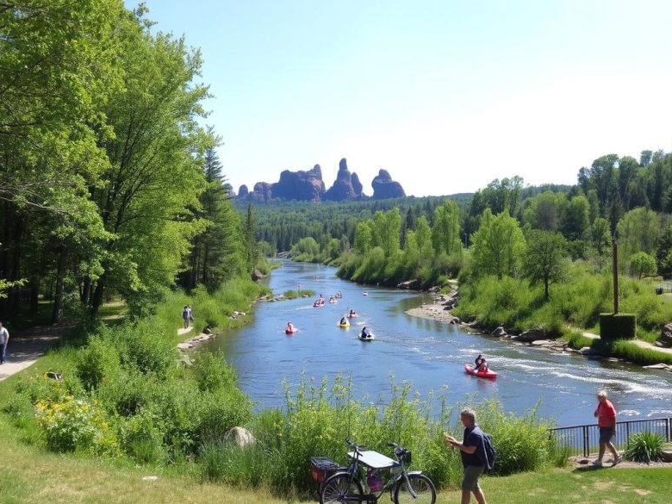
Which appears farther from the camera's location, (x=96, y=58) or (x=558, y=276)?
(x=558, y=276)

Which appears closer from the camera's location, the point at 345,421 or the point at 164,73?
the point at 345,421

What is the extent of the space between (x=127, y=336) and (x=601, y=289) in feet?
108

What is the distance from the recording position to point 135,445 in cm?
1415

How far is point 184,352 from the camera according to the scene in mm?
33995

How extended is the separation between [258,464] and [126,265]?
1558 cm

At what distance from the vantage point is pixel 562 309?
147 feet

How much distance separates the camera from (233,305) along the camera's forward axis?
5546 cm

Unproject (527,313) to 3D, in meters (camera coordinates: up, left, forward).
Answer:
(-4.67, -14.62, 46.78)

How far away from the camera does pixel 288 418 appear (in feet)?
45.4

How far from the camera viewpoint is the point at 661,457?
1433cm

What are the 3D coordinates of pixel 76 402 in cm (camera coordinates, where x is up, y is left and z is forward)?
(-339, 585, 1376)

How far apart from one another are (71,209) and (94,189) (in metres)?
20.1

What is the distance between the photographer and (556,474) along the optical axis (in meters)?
13.4

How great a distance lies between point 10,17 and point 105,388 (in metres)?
12.1

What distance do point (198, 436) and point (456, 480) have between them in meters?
6.52

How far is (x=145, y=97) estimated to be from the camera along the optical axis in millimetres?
25451

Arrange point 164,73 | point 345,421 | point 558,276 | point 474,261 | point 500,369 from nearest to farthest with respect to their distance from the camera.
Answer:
point 345,421 < point 164,73 < point 500,369 < point 558,276 < point 474,261

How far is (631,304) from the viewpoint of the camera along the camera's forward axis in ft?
132

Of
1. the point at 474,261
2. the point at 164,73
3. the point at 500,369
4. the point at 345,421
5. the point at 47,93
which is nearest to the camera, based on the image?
the point at 47,93

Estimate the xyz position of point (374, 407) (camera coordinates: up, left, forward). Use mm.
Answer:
(-3564, -875, 13996)

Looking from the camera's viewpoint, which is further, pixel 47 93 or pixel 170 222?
pixel 170 222

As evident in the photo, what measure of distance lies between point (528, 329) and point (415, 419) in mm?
32714
